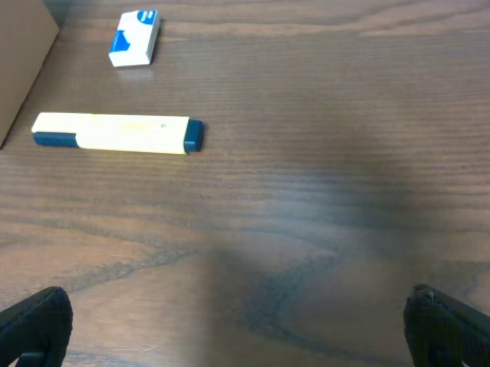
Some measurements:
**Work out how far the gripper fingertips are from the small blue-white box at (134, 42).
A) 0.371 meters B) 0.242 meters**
B

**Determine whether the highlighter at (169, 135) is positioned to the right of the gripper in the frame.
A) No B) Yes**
A

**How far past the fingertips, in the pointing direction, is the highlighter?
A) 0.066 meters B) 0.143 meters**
B

